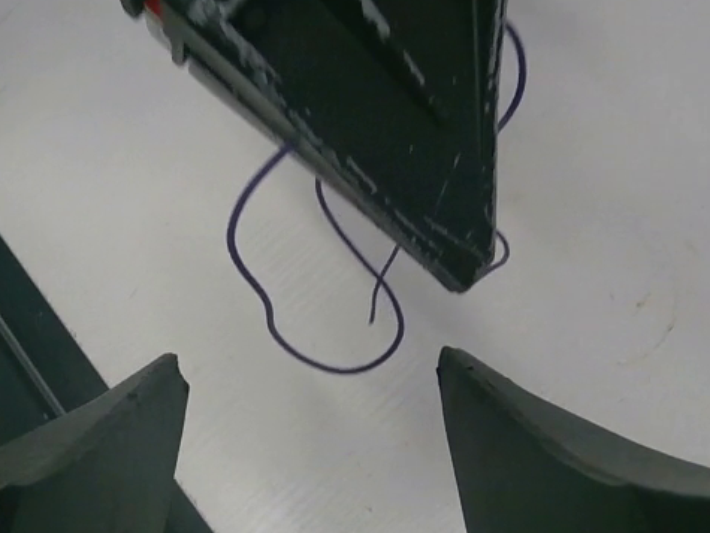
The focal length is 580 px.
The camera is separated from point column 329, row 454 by 28 cm.
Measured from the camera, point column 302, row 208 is 32 cm away.
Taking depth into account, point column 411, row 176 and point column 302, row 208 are 20 cm apart.
